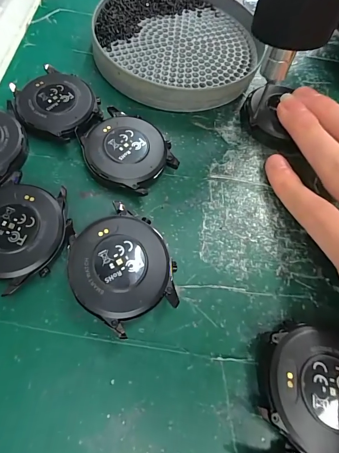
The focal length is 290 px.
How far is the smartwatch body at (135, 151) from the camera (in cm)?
15.7
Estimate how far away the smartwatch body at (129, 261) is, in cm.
12.8
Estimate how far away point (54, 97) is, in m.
0.163
